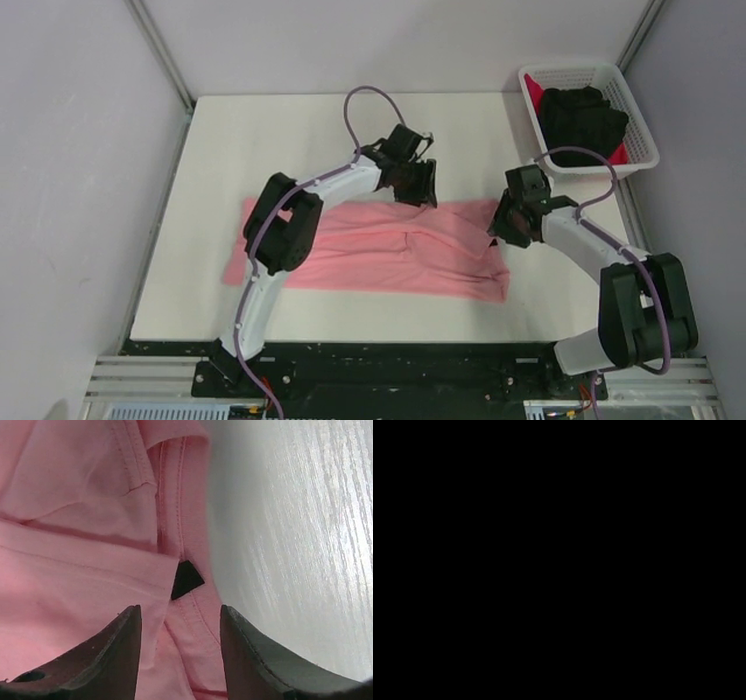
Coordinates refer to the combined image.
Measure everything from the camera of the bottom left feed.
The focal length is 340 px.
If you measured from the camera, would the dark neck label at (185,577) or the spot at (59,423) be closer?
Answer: That's the spot at (59,423).
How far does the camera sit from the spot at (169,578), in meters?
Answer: It's 0.181 m away.
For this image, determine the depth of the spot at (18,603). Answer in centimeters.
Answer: The depth is 20.7 cm.
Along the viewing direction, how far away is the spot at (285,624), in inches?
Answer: Roughly 7.2 in from the viewpoint.
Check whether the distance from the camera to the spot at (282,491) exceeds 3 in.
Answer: yes
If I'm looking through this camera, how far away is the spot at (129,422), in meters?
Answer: It's roughly 0.146 m from the lens.
